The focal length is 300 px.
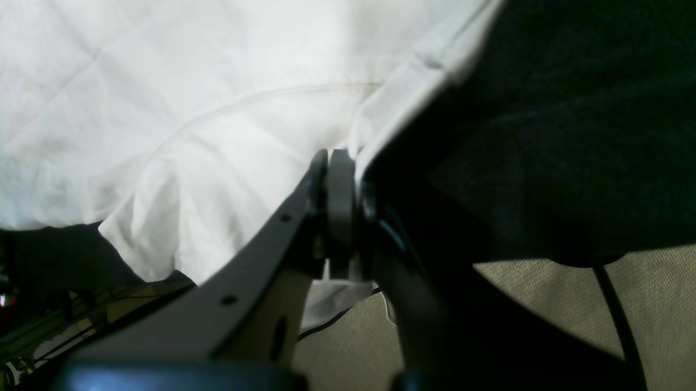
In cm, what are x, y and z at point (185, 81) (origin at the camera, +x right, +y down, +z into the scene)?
(-9.3, -6.5, 16.8)

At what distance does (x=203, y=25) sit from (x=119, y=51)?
7.2 centimetres

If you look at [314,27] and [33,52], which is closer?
[314,27]

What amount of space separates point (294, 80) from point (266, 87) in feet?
0.06

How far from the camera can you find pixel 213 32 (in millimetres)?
150

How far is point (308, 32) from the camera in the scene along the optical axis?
0.13 m

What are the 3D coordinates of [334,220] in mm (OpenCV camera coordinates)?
(-5, 8, 90)

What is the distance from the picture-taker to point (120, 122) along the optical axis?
0.20 m

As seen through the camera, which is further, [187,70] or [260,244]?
[187,70]

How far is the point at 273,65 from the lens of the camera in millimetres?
141

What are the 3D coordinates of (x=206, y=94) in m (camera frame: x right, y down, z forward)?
(-0.080, -0.057, 0.166)

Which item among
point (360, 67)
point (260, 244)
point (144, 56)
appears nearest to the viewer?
point (260, 244)

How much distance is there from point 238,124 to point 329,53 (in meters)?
0.06

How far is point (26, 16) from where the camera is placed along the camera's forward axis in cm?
20.2

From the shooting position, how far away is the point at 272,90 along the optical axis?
145 millimetres

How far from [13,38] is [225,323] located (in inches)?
12.01

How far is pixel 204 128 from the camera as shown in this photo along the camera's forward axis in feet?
0.57

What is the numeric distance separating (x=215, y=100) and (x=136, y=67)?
0.204ft

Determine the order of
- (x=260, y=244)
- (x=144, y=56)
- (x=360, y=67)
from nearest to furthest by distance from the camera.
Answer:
(x=260, y=244) < (x=360, y=67) < (x=144, y=56)

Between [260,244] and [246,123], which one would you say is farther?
[246,123]

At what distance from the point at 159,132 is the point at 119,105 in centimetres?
3.7

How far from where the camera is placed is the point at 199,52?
6.21 inches

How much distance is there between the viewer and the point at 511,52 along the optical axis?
9.6 cm
